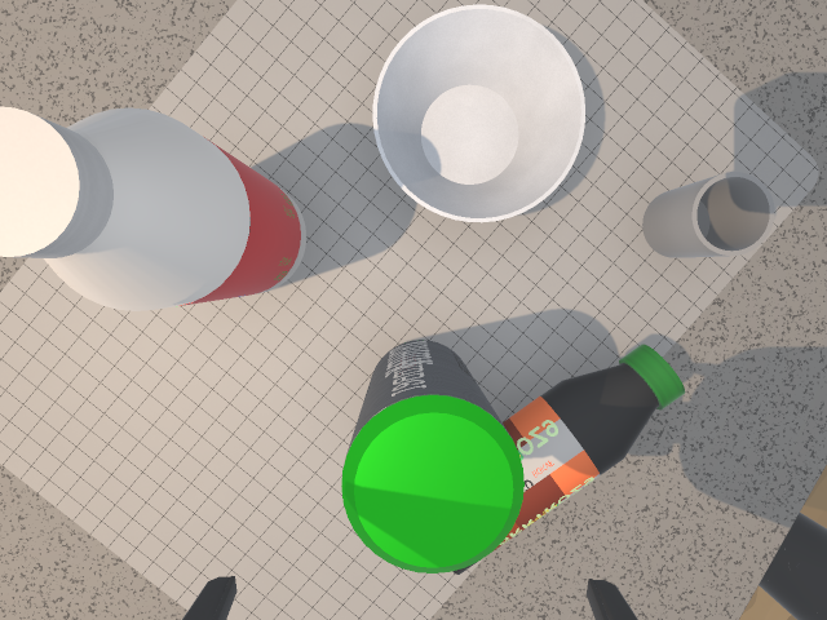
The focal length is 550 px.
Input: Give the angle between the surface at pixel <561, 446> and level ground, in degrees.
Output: 18 degrees
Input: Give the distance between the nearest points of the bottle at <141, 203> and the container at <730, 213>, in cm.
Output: 17.4 centimeters
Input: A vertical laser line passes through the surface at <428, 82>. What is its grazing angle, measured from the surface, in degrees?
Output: 31 degrees
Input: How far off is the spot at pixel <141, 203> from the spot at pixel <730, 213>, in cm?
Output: 25.4 centimeters
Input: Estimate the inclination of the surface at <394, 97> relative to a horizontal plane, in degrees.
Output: 61 degrees
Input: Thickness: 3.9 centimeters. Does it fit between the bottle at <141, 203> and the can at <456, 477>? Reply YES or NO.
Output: YES
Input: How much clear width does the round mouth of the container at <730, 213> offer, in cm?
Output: 3.1 centimeters
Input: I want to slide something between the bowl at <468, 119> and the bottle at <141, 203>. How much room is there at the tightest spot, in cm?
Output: 4.7 centimeters
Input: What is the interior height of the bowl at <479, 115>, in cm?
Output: 3.6 centimeters
